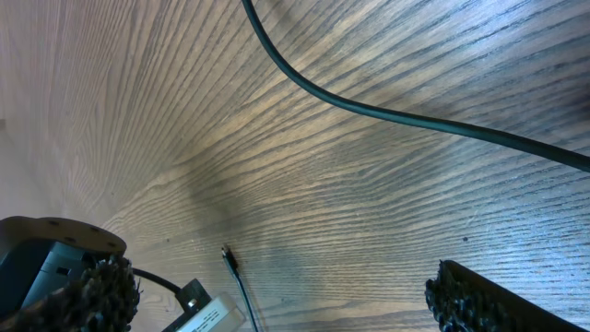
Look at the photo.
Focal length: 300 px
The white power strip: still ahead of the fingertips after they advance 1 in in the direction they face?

yes

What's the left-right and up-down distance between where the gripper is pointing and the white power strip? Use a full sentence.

Relative to where the gripper currently aims, the white power strip lies 1.9 in left and 3.9 in down.

